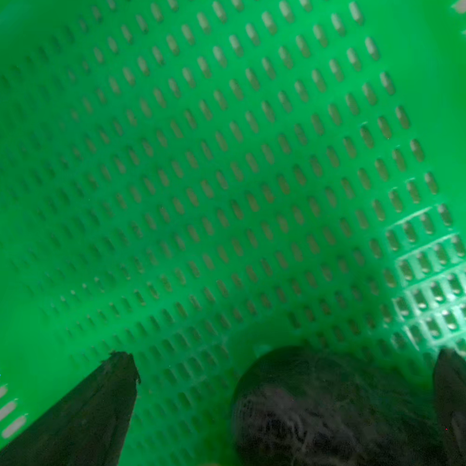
**Figure out the distance from the fingertips to the green basket at x=215, y=146.**
73 mm

